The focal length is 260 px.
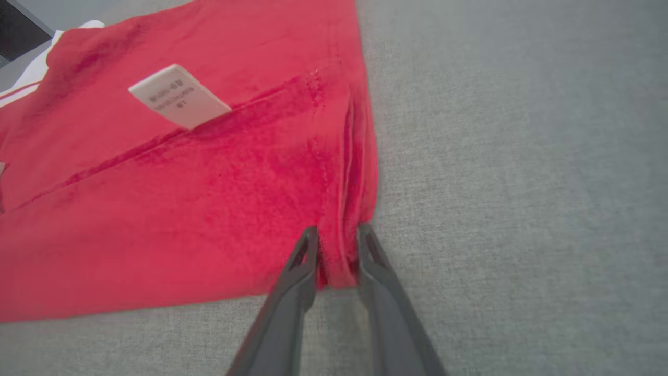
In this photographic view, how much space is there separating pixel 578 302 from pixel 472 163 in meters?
0.060

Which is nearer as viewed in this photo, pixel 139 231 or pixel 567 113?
pixel 567 113

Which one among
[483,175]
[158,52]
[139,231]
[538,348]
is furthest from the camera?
[158,52]

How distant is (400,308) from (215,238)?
9.2 cm

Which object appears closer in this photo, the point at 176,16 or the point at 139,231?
the point at 139,231

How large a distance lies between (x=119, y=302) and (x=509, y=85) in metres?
0.218

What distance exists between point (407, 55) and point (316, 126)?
64mm

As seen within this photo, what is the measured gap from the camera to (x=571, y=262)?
86 mm

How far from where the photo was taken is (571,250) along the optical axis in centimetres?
8.7

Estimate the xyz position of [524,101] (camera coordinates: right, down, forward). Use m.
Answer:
(0.083, -0.047, 0.110)

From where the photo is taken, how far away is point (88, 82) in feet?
0.654

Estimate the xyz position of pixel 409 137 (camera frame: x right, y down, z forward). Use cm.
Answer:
(3.4, -3.2, 11.6)

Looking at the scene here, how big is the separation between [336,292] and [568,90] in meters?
0.132

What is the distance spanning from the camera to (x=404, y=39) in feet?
0.452

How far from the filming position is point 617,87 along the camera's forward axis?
0.103 metres

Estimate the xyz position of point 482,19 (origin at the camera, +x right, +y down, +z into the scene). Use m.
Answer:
(0.079, -0.100, 0.132)

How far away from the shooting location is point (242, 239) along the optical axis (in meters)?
0.116

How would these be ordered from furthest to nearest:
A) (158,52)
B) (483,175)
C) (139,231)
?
(158,52) > (139,231) > (483,175)

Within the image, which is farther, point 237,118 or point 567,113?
point 237,118

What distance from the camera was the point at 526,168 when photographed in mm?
101

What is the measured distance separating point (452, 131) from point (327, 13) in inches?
4.22

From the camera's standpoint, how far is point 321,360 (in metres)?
0.097

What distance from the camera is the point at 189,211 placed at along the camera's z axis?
5.04 inches
